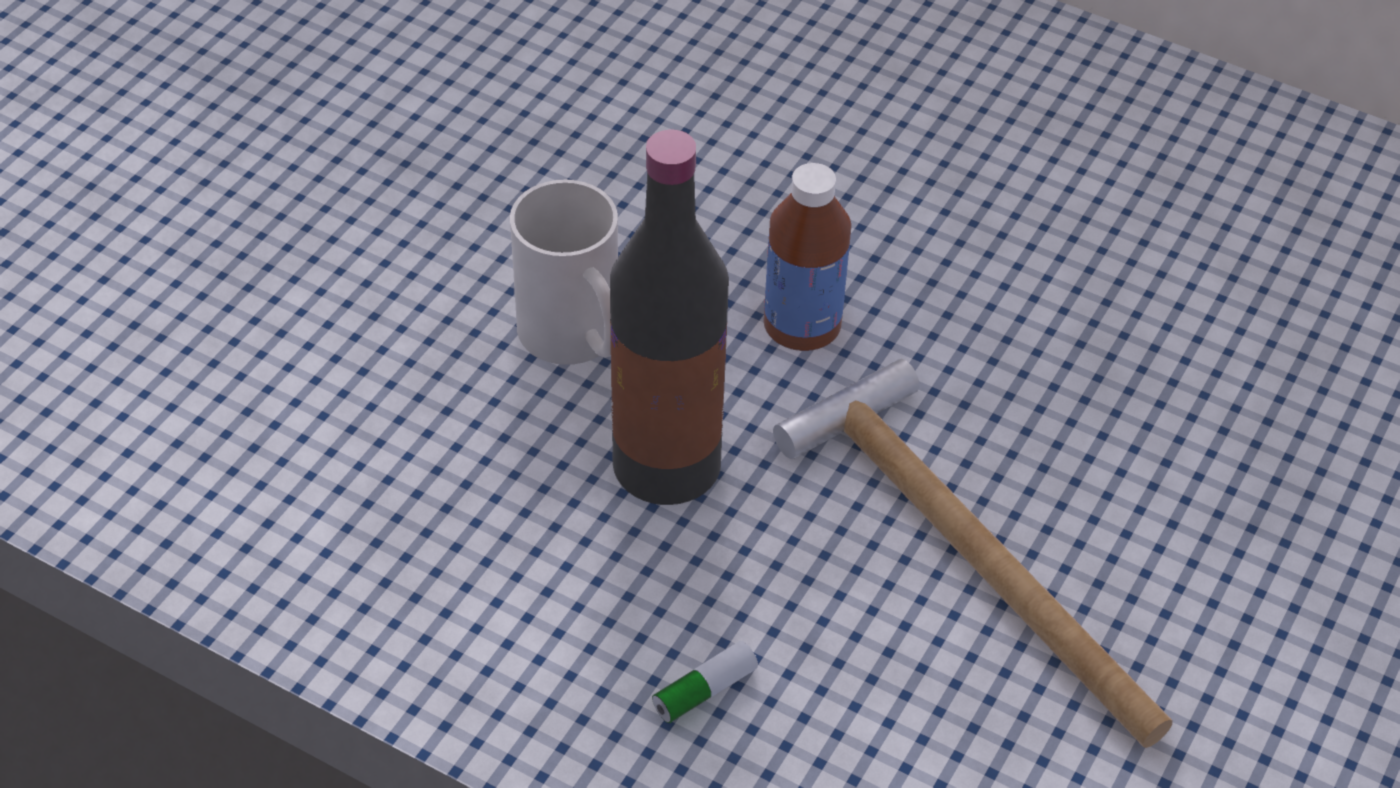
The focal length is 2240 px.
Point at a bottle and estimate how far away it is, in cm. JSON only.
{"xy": [668, 338], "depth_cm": 141.1}
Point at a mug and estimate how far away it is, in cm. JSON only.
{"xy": [564, 282], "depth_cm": 155.7}
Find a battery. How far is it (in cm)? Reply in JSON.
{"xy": [704, 681], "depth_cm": 142.5}
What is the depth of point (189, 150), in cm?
176.1
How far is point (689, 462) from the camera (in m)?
1.51
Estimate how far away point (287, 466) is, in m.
1.56
